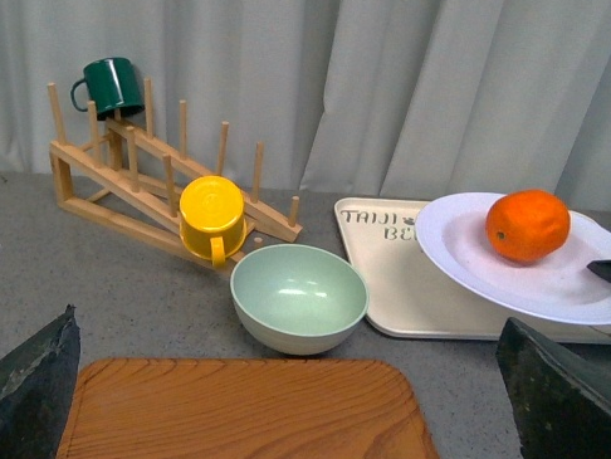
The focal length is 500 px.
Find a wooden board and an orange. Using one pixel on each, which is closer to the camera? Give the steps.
Wooden board: at (186, 445), depth ≈ 39.5 cm
Orange: at (528, 223), depth ≈ 51.3 cm
Comparison: 39.5 < 51.3
Answer: wooden board
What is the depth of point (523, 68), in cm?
66.2
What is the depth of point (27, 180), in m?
0.765
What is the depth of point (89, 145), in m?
0.677
